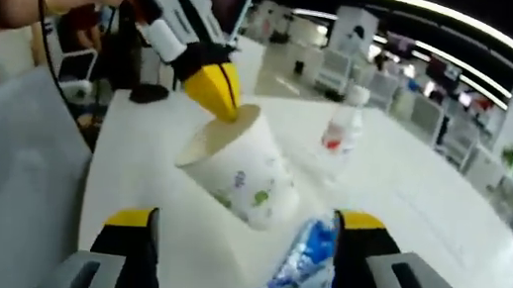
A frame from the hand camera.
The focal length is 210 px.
With x increasing to the right across the image, is the x-coordinate of the bottle located at [344, 130] less than that of the white paper cup?
No
After a 180-degree roll of the camera about its lens axis, is the white paper cup pictured to the right or left of the bottle located at [344, 130]?
Right
Assuming the bottle located at [344, 130] and the white paper cup were identical in real size, which would cover more pixels, the bottle located at [344, 130] or the white paper cup?
The white paper cup
Would the bottle located at [344, 130] need a longer hook than the white paper cup to pull it in to the camera?
Yes
